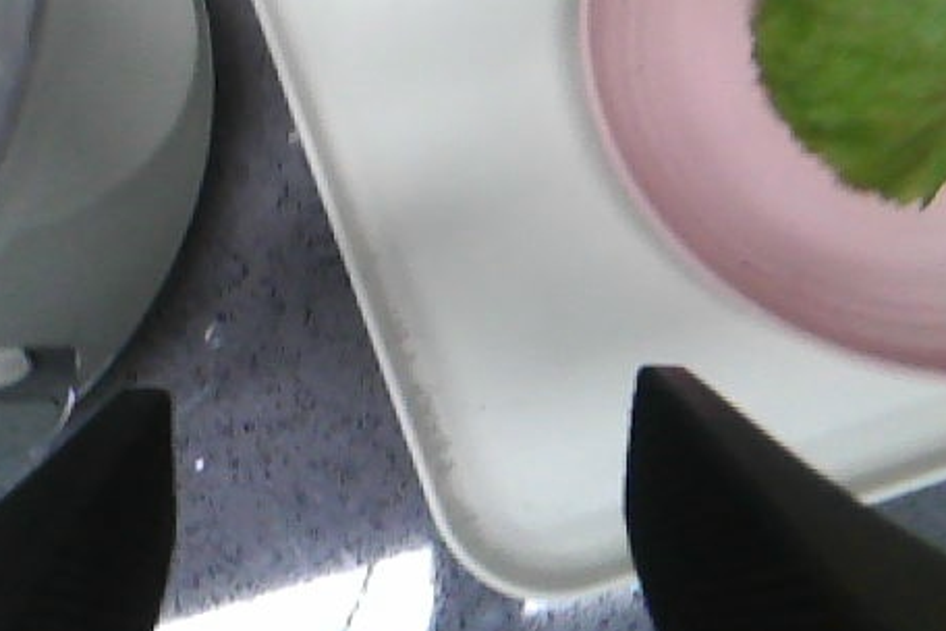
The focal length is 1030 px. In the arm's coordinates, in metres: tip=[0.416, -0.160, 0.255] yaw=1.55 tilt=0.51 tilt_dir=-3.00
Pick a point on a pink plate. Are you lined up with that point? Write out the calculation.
Pink plate: pixel (920, 287)
Going straight down, the gripper lands at: (441, 371)
Offset right in the image ≈ 0.136 m
Offset up in the image ≈ 0.025 m
Image right, in the arm's axes = (cos(yaw), sin(yaw)) = (cos(1.55), sin(1.55)) = (0.021, 1.000)
Image up, in the arm's axes = (-sin(yaw), cos(yaw)) = (-1.000, 0.021)
Move = offset right × image right + offset up × image up = 0.136 × (0.021, 1.000) + 0.025 × (-1.000, 0.021) = (-0.022, 0.137) m
Goal = tip + move = (0.416, -0.160) + (-0.022, 0.137) = (0.394, -0.023) m
Distance to move = √((-0.022)² + 0.137²) = 0.139 m
Lined up (within 0.02 m)? 0.139 ≥ 0.02, so no
